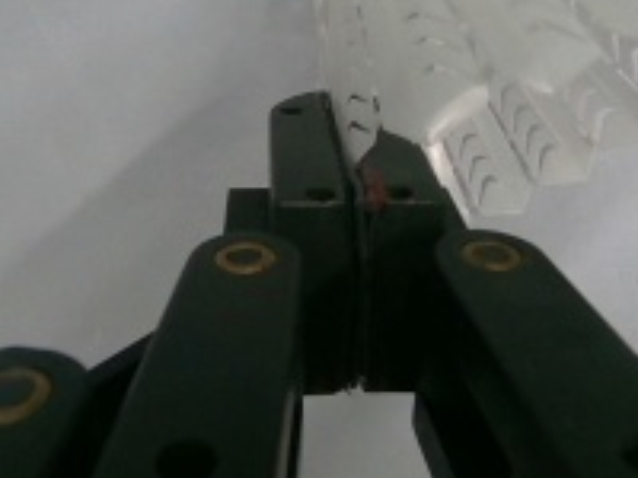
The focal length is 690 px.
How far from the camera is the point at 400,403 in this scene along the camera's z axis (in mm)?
127

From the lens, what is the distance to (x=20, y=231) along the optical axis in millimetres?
118

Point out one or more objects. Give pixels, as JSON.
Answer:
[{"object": "shuttlecock", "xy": [511, 20]}]

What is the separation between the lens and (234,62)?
0.12 meters

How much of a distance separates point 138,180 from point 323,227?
0.05 meters

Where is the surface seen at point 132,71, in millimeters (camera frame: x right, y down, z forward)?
(-33, -30, 120)

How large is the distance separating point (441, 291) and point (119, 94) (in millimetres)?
71

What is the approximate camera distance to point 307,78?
124 mm

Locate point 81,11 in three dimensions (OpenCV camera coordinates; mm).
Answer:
(-42, -40, 118)

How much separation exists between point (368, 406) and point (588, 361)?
0.218 ft

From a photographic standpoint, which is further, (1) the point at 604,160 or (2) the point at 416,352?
(1) the point at 604,160

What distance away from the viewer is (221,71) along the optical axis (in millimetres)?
122

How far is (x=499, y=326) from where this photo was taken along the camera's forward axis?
69mm

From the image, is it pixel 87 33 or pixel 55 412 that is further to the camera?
pixel 87 33

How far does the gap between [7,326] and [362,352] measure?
64mm

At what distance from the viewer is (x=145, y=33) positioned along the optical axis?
12.0 cm

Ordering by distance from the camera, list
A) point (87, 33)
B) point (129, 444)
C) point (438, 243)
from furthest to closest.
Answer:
1. point (87, 33)
2. point (438, 243)
3. point (129, 444)

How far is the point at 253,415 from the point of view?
0.192 ft
